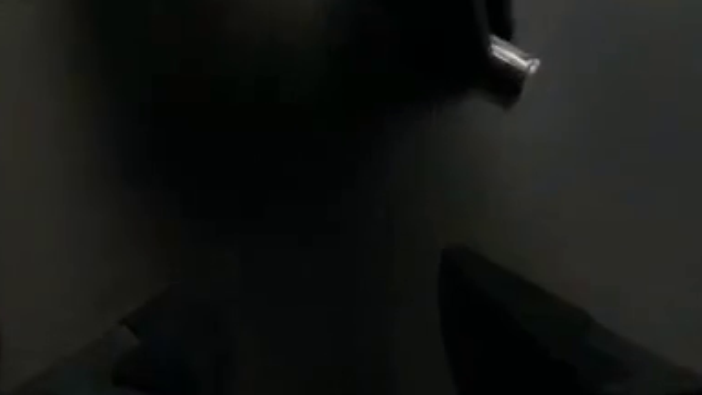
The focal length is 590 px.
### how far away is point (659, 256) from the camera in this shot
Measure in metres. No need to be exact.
about 0.18 metres

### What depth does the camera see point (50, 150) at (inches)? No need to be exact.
about 6 inches

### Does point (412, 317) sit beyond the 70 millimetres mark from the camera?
yep

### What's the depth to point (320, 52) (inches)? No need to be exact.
about 8 inches

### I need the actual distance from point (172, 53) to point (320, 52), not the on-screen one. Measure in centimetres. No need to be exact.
about 5 centimetres

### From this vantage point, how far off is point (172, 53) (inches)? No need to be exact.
about 7 inches

